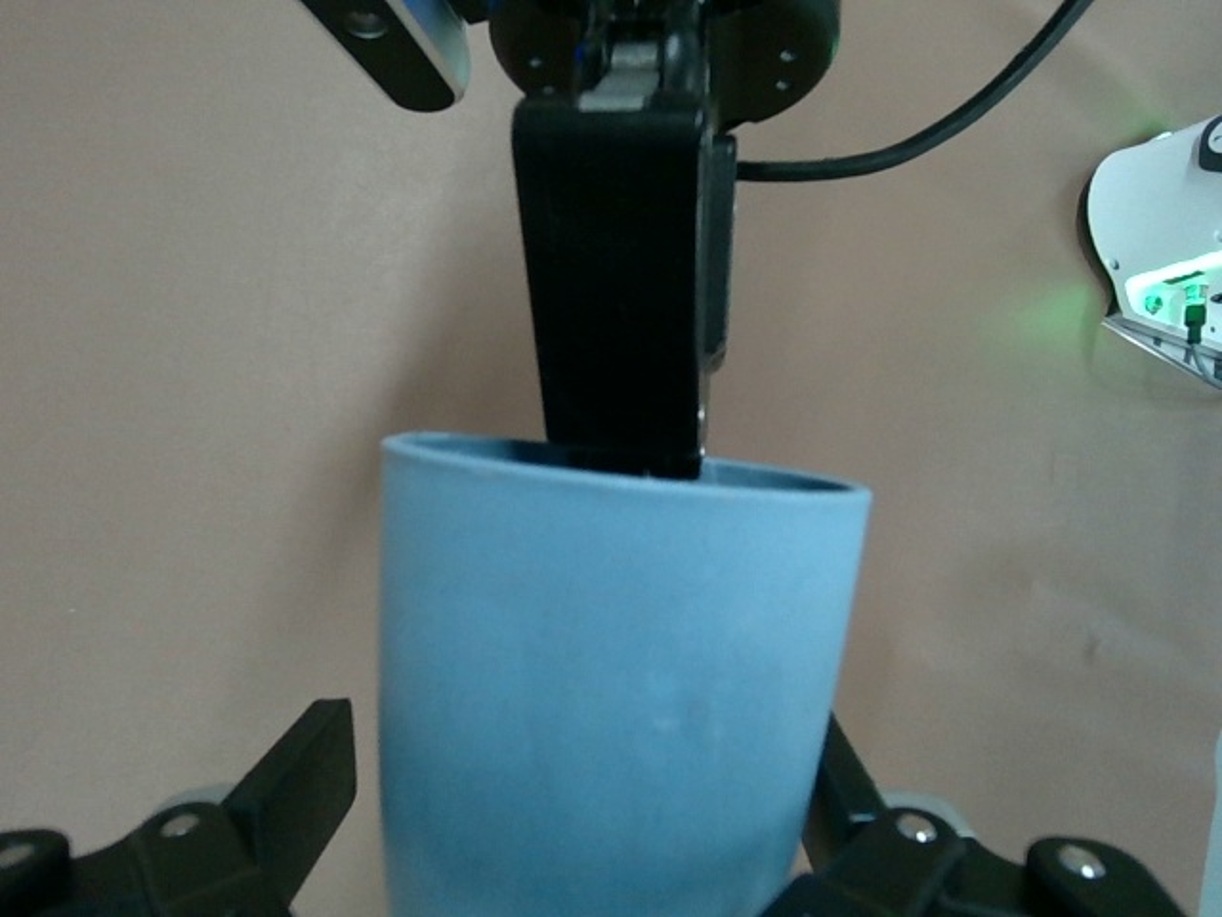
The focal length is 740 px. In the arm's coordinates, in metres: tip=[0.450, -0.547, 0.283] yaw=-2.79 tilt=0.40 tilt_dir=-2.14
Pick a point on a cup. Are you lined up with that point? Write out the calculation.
Cup: at (613, 648)
Where the gripper would land: (570, 746)
Offset right in the image ~ -0.012 m, after correcting for the viewing angle (in raw pixels, the point is right of the landing spot)
Offset up in the image ~ 0.027 m
Image right, in the arm's axes = (cos(yaw), sin(yaw)) = (cos(-2.79), sin(-2.79)) = (-0.939, -0.344)
Image up, in the arm's axes = (-sin(yaw), cos(yaw)) = (0.344, -0.939)
Move = offset right * image right + offset up * image up = -0.012 * (-0.939, -0.344) + 0.027 * (0.344, -0.939) = (0.021, -0.021) m
Target = tip + move = (0.450, -0.547) + (0.021, -0.021) = (0.471, -0.568) m
Distance to move = sqrt(0.021**2 + (-0.021)**2) = 0.030 m
Lined up (within 0.02 m)? 0.030 >= 0.02, so no
